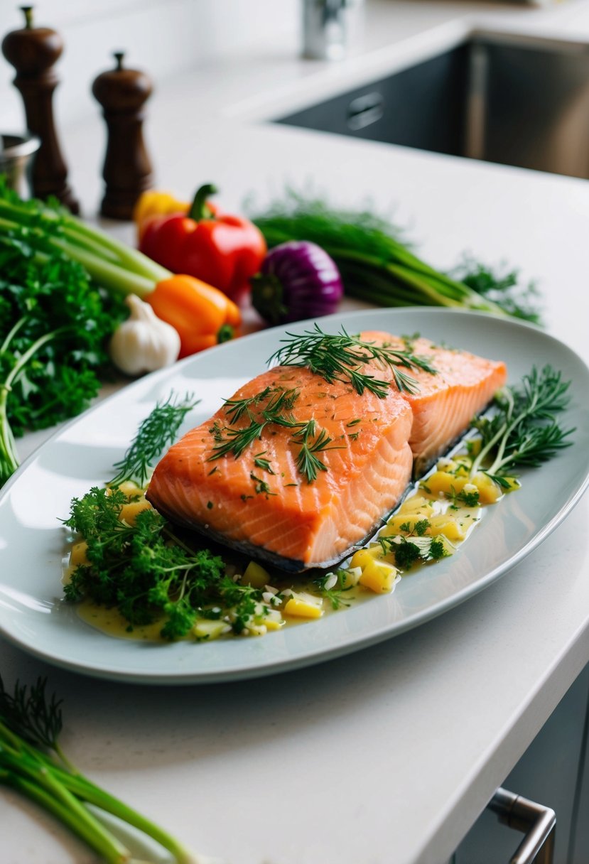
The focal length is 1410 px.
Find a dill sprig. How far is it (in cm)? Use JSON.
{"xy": [349, 360], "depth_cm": 78.7}
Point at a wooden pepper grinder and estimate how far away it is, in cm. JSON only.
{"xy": [123, 137], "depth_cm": 111.4}
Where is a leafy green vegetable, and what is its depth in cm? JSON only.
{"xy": [380, 259], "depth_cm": 99.8}
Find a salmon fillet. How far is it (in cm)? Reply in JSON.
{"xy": [349, 459], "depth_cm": 73.6}
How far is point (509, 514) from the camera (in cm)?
74.4
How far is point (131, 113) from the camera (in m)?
1.098
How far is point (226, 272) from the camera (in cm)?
99.0
